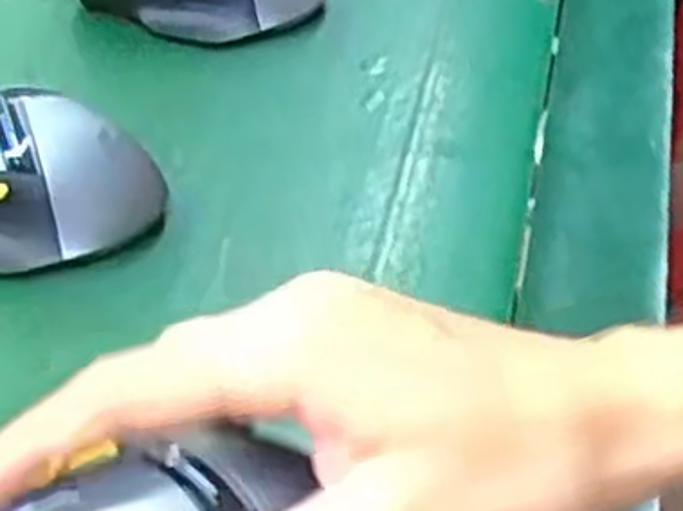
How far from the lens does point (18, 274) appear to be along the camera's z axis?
0.44 m

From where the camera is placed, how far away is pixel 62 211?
437 millimetres

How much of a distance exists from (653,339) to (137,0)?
315mm

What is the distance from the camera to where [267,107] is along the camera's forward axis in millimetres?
516

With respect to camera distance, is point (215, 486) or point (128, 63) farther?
point (128, 63)

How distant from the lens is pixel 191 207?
0.47 metres

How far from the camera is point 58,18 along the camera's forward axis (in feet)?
1.86

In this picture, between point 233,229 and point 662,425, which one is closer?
point 662,425

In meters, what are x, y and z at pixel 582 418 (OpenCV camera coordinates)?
(0.054, 0.036, 0.277)

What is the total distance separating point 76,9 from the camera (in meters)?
0.57

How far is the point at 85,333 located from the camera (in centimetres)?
43.3

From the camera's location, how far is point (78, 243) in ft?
1.44

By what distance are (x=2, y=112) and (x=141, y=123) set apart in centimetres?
7.6

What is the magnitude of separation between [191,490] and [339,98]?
0.27 m

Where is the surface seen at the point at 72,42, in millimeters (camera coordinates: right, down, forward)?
(-119, -95, 552)

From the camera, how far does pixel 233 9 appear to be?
543 mm

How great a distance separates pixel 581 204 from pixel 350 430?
229 mm

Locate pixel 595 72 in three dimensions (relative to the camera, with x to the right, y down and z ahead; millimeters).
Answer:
(111, -80, 540)

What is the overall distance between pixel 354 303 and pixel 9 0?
339mm

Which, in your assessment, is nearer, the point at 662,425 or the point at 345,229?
the point at 662,425

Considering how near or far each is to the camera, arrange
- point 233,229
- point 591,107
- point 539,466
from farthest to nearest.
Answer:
point 591,107, point 233,229, point 539,466

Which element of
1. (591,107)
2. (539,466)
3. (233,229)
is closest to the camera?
(539,466)

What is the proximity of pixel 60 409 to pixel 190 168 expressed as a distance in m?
0.22
